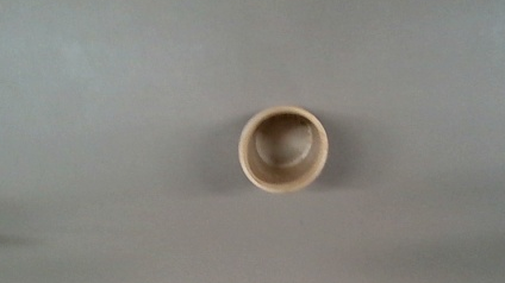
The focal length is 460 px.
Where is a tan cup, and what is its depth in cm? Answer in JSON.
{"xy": [284, 140], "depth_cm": 53.7}
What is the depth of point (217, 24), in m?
0.522
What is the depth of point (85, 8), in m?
0.524
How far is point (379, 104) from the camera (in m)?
0.534
